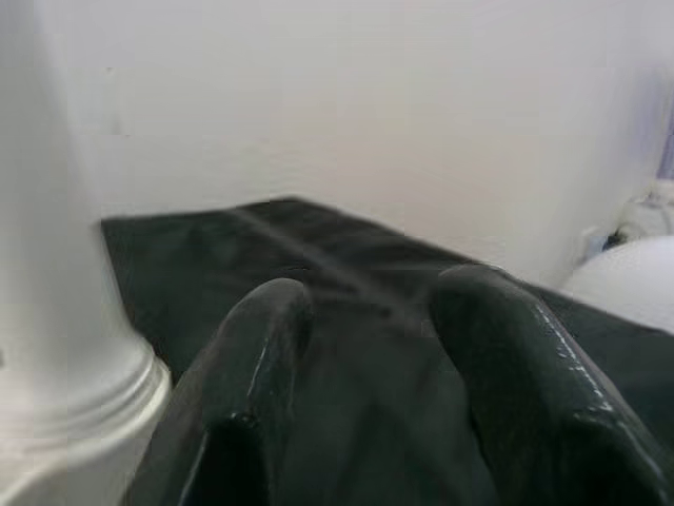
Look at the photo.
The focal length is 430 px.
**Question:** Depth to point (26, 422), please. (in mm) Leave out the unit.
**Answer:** 128

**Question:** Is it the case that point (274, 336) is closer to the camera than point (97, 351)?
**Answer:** Yes

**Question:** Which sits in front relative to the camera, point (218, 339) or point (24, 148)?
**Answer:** point (218, 339)

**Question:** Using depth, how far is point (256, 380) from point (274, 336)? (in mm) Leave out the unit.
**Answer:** 10

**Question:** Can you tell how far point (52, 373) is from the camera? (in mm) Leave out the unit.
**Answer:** 130

